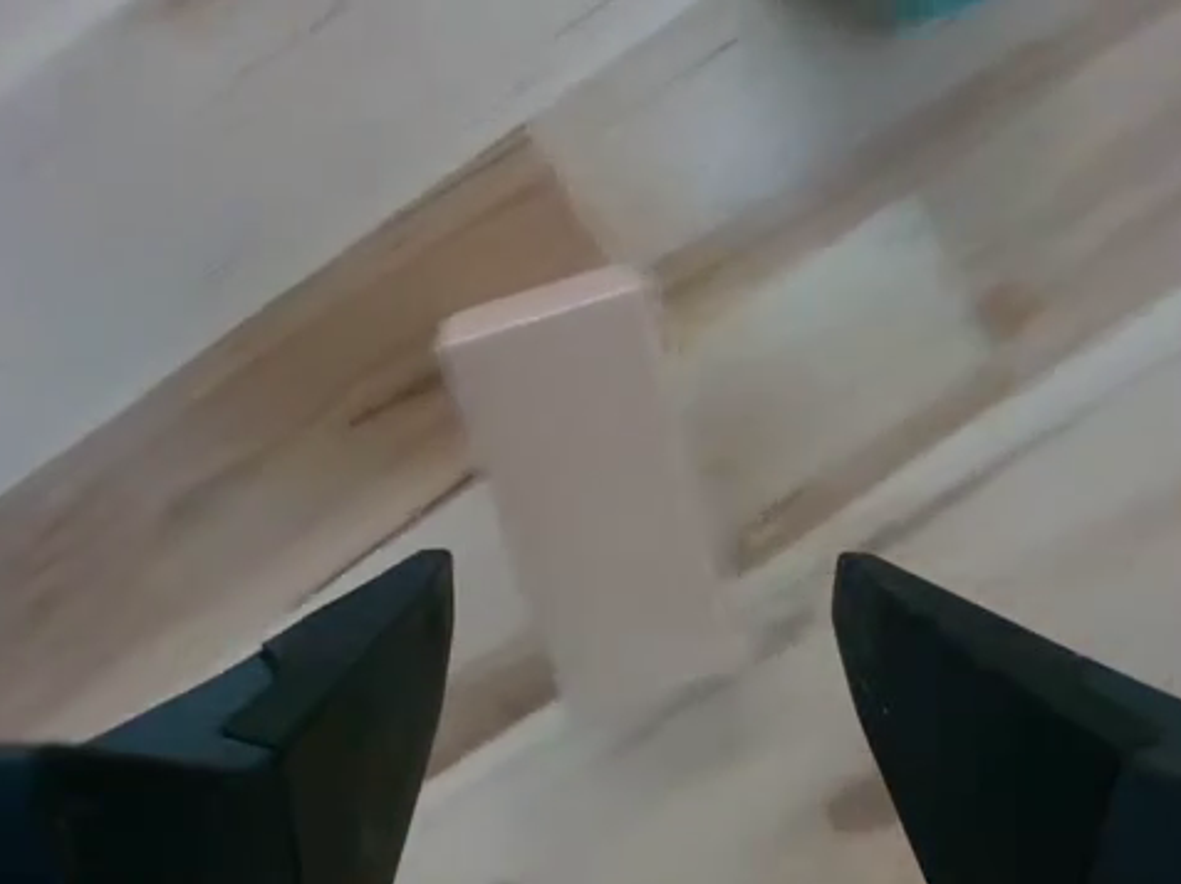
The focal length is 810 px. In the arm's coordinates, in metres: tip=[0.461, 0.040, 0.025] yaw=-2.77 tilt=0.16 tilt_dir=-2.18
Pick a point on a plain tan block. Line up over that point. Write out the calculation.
Plain tan block: at (548, 350)
Spot straight below the gripper: (645, 566)
Offset right in the picture ≈ -0.014 m
Offset up in the picture ≈ 0.032 m
Picture right, in the arm's axes = (cos(yaw), sin(yaw)) = (cos(-2.77), sin(-2.77)) = (-0.932, -0.363)
Picture up, in the arm's axes = (-sin(yaw), cos(yaw)) = (0.363, -0.932)
Move = offset right × picture right + offset up × picture up = -0.014 × (-0.932, -0.363) + 0.032 × (0.363, -0.932) = (0.025, -0.025) m
New position = tip + move = (0.461, 0.040) + (0.025, -0.025) = (0.486, 0.015) m
Distance to move = √(0.025² + (-0.025)²) = 0.035 m
Lined up before the move (within 0.02 m)? 0.035 ≥ 0.02, so no
